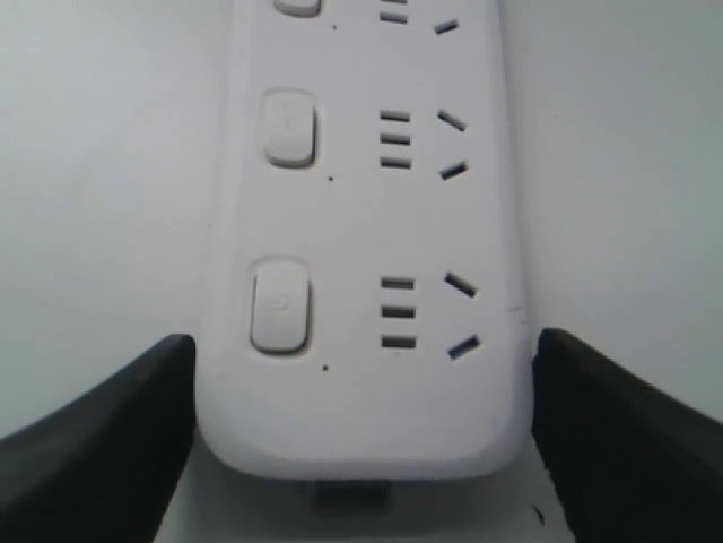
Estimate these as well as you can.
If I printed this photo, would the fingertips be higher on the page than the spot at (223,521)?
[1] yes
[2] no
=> [1]
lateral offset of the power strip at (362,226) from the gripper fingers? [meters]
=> Left: 0.001 m
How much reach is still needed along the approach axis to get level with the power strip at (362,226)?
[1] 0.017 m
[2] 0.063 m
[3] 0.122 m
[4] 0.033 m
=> [1]
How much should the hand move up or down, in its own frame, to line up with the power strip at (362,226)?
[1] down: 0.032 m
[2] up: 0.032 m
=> [2]
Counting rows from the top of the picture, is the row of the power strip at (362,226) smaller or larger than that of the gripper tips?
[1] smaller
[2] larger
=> [1]
